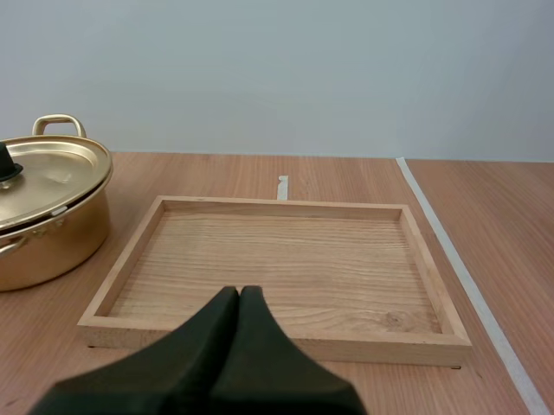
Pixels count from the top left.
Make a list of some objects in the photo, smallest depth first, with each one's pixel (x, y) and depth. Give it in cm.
gold metal pot: [54, 207], 24.3 cm
wooden tray: [344, 281], 27.6 cm

